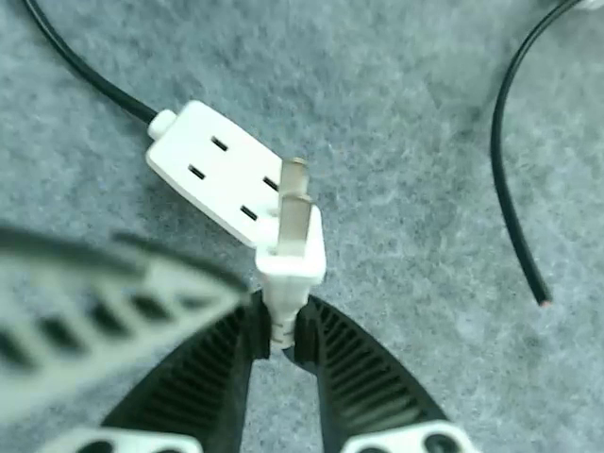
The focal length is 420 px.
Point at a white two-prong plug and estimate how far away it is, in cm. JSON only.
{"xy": [291, 247], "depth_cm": 10.3}
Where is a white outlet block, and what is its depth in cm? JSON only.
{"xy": [212, 170], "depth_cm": 13.8}
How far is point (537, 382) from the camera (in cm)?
16.4
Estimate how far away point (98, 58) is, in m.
0.153
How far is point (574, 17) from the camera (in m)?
0.166
